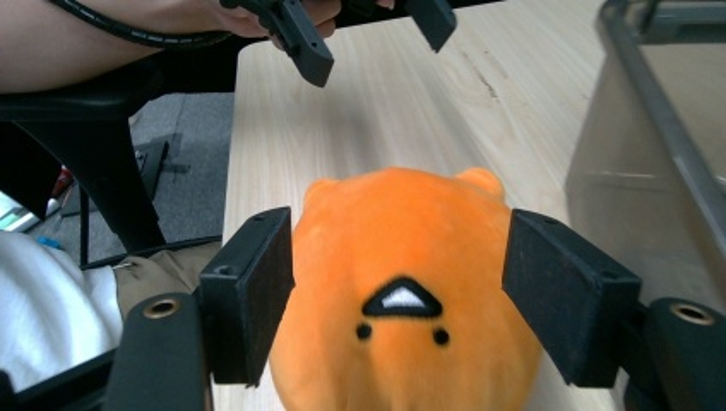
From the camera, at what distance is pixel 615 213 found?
0.195 metres

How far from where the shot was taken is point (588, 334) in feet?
0.228

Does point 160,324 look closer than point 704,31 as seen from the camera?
Yes

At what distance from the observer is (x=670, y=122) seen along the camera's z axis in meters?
0.140

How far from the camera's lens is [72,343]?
0.286 meters

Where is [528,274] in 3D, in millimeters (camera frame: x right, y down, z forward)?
(40, 17, 90)

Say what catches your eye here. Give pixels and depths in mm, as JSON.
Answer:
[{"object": "toy", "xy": [403, 257], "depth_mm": 137}]

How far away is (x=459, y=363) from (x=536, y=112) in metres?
0.296

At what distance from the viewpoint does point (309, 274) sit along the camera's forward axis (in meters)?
0.153

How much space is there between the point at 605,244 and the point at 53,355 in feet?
1.238

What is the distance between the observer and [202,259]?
393mm

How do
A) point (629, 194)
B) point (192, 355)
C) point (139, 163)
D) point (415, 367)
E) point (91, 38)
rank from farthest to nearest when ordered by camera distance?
point (139, 163) > point (91, 38) > point (629, 194) > point (415, 367) > point (192, 355)

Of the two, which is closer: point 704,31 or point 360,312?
point 360,312

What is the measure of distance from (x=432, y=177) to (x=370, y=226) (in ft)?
0.142

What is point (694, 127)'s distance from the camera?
10.32 inches

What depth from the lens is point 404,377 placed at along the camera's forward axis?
12.0cm

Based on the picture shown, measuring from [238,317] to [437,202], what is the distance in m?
0.106

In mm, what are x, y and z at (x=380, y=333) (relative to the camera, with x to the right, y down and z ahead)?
(6, 43, 125)
